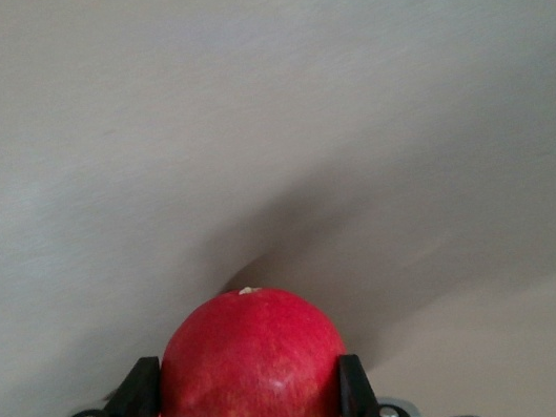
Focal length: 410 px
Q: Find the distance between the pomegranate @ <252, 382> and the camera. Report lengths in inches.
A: approximately 4.9in
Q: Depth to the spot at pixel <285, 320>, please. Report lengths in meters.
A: approximately 0.142m
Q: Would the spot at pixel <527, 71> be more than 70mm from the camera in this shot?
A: yep
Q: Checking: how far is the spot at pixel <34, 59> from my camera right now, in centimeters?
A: approximately 17.3cm
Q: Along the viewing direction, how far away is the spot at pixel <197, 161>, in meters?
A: approximately 0.182m
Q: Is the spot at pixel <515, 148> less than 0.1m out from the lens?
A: nope
